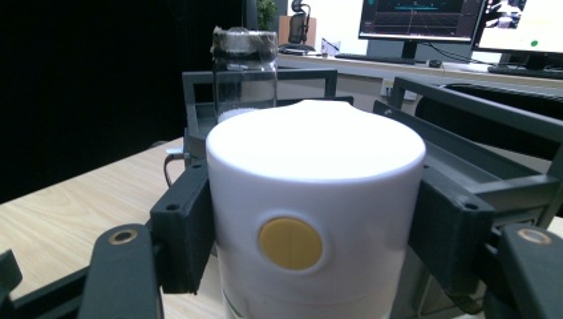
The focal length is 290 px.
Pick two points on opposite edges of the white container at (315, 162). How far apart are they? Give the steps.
Real size ≈ 5.2 cm
Edges: (215, 210), (412, 210)
Apparent size = 412 - 215 = 197 px
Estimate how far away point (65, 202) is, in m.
0.404
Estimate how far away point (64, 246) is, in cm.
32.6
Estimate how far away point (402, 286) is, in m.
0.190
